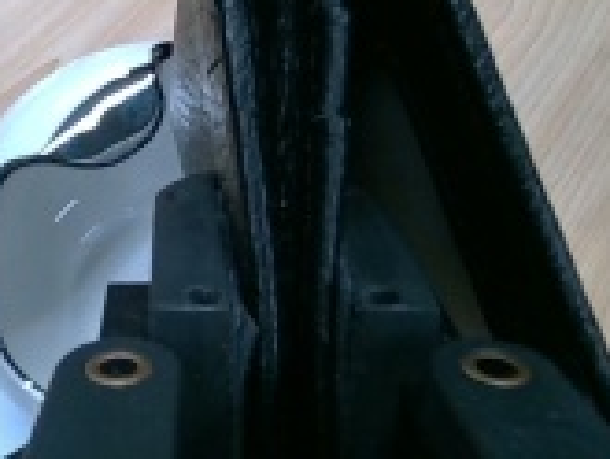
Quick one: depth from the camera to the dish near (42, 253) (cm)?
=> about 23.7 cm
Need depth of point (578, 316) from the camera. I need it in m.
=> about 0.092 m
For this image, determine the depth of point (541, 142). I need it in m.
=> about 0.395 m
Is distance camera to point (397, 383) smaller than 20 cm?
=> yes
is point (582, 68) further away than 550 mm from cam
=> no
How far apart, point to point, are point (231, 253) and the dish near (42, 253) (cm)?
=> about 16.3 cm
